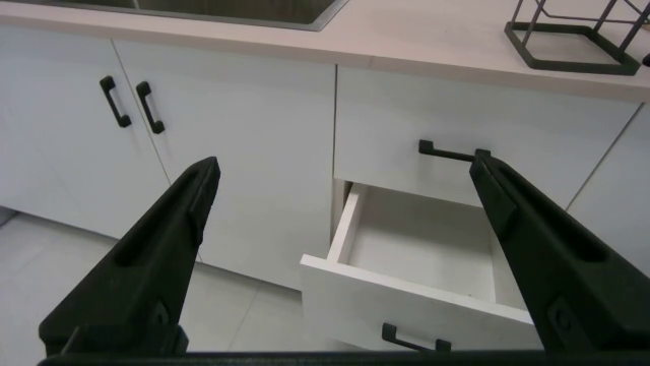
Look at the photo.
Depth reading at the drawer located at [427, 264]?
=> 67.1 centimetres.
How far apart are the point at [349, 105] and the drawer located at [427, 264] in real space, point to point?
=> 36.8 centimetres.
Quick one: the point at [293, 199] or the point at [478, 83], which is farther out from the camera?
=> The point at [293, 199].
How much distance separates the camera from the point at [382, 214]?
=> 76.1 centimetres.
Report the depth value at the point at [459, 230].
=> 73.5 centimetres.
